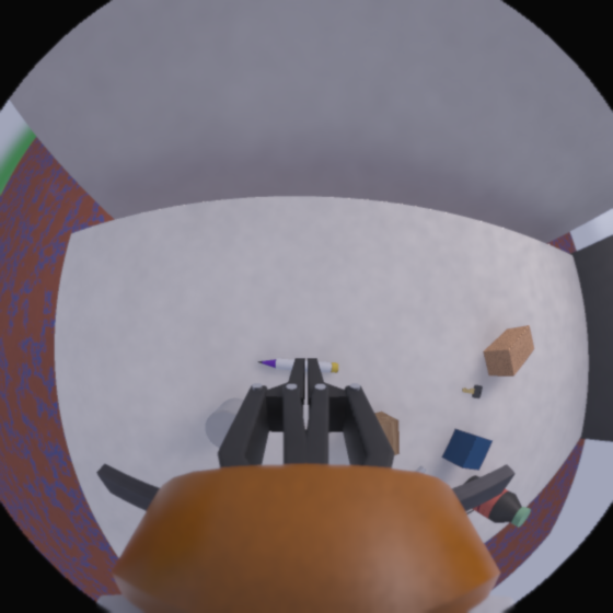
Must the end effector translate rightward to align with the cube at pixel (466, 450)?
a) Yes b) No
a) Yes

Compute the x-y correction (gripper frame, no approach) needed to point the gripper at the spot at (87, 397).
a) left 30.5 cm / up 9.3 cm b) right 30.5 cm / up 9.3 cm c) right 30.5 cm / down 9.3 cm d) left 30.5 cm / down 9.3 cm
d) left 30.5 cm / down 9.3 cm

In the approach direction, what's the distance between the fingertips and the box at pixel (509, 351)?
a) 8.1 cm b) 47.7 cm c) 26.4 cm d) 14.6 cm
a) 8.1 cm

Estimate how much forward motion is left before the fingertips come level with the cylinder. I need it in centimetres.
2.2 cm.

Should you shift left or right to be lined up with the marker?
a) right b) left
b) left

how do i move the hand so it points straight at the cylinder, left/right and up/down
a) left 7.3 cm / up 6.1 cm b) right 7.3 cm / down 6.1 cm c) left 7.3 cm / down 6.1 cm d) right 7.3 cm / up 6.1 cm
c) left 7.3 cm / down 6.1 cm

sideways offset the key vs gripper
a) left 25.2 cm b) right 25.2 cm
b) right 25.2 cm

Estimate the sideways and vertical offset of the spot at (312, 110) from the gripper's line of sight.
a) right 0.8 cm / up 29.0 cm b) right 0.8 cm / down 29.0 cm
a) right 0.8 cm / up 29.0 cm

